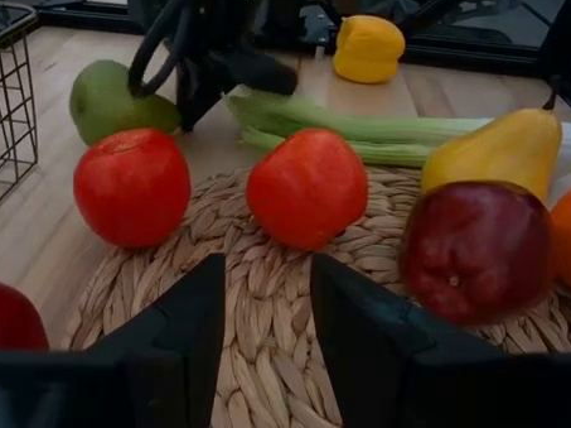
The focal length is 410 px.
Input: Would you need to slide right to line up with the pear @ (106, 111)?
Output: No.
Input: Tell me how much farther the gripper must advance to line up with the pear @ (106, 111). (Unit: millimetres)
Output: The forward offset of the pear @ (106, 111) from the gripper's fingertips along the gripper's axis is 242 mm.
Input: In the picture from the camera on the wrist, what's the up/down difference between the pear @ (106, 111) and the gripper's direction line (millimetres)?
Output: In the wrist view, the vertical jog that puts the tool tip in line with the pear @ (106, 111) is 13 mm up.
